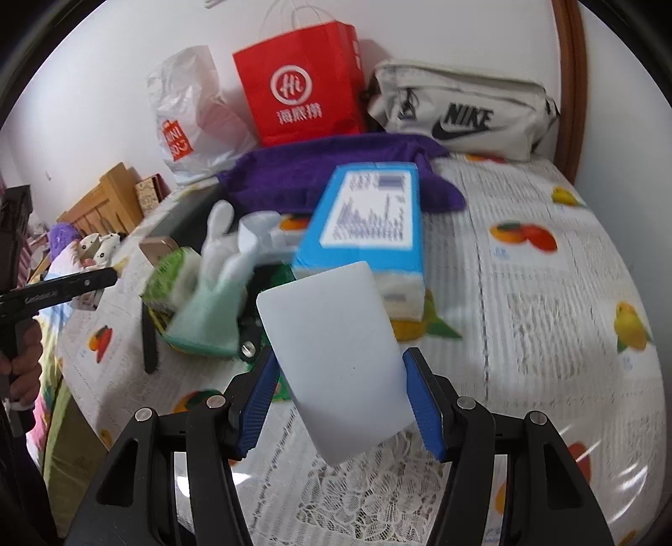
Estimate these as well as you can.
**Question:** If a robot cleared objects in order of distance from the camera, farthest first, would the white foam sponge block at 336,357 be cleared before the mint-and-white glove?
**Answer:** No.

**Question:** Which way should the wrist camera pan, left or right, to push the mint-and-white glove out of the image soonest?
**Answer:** Right.

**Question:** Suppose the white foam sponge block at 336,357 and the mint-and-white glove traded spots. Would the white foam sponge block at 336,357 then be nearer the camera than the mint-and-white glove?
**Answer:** No.

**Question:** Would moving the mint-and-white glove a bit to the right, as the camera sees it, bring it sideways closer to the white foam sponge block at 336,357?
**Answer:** Yes.

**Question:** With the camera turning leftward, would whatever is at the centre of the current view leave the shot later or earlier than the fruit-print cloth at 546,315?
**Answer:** Later.

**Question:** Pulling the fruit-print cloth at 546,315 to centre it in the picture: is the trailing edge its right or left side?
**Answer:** Right.

